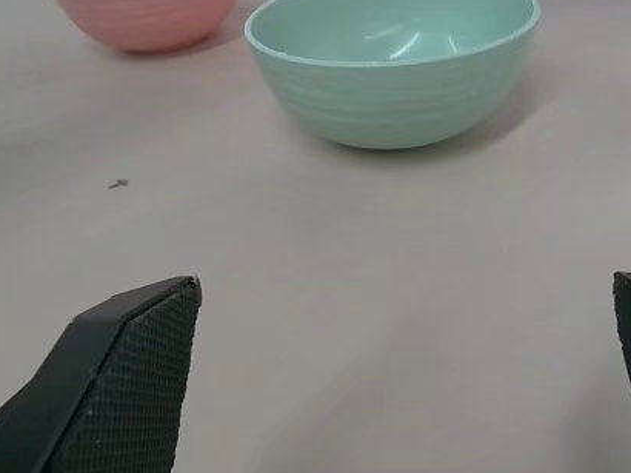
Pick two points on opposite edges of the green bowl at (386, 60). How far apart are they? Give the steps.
True size: about 10.7 cm
Opposite edges: (260, 66), (526, 55)
Apparent size = sqrt((526 - 260)^2 + (66 - 55)^2) = 266 px
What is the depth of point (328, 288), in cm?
20.8
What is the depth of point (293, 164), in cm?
27.8
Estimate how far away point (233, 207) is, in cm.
25.4
